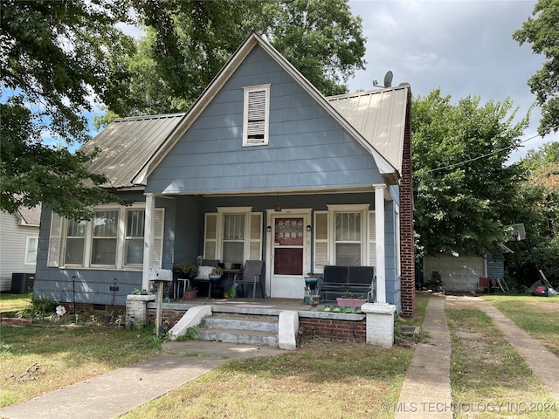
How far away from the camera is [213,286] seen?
9938 mm

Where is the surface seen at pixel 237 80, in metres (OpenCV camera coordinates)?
(-0.89, -2.70, 8.32)

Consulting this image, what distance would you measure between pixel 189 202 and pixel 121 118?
14.7ft

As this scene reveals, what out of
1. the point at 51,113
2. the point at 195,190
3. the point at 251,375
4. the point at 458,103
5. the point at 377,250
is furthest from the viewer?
the point at 458,103

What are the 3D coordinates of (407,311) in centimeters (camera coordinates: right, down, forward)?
(330, 262, 1022)

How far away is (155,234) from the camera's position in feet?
31.7

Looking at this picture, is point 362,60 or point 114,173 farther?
point 362,60

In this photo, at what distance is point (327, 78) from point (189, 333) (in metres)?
20.1

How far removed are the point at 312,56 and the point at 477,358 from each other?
19712mm

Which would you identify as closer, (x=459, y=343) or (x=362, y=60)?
(x=459, y=343)

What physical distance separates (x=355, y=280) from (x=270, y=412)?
5.41m

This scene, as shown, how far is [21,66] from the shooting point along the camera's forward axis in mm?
9547

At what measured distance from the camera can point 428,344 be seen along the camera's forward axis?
700cm

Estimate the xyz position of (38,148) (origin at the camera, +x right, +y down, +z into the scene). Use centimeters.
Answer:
(-508, -128, 838)

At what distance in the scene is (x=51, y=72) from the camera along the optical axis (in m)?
9.42

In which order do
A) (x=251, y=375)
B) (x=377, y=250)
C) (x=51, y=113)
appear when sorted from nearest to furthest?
1. (x=251, y=375)
2. (x=377, y=250)
3. (x=51, y=113)

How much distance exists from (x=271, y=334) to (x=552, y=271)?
2045cm

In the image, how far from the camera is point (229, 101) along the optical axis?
27.3 feet

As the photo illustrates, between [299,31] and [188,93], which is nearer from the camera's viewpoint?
[188,93]

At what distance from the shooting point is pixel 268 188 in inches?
305

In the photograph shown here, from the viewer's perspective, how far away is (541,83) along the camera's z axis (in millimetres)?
22953

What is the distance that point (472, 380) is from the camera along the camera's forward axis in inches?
197

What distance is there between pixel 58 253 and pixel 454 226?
53.9ft
